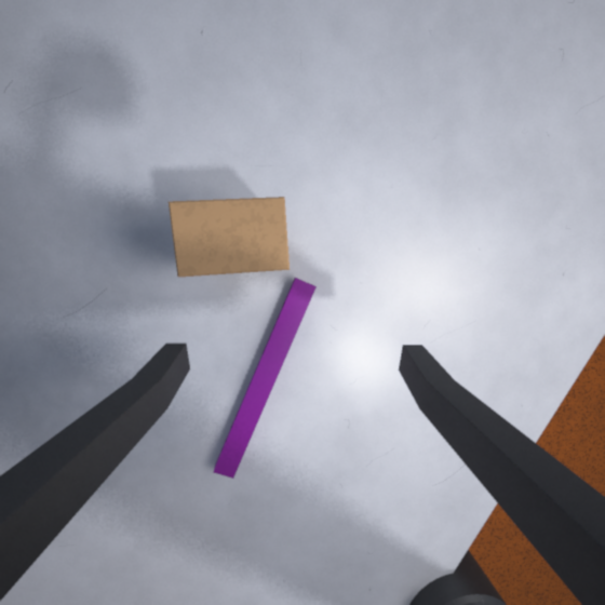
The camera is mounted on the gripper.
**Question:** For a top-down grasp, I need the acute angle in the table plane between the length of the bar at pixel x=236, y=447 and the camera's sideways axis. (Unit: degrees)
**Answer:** 67 deg

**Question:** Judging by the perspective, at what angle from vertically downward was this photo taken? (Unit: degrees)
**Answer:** 10 deg

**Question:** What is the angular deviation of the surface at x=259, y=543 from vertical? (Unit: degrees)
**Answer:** 90 deg

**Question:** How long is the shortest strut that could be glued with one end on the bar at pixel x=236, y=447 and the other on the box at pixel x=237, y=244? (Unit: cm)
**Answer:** 1 cm

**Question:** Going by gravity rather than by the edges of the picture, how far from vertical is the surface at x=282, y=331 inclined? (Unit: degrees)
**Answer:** 90 deg

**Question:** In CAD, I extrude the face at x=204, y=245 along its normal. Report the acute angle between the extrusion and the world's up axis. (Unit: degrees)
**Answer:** 0 deg

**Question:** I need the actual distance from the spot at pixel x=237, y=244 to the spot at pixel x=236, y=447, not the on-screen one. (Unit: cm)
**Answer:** 15 cm

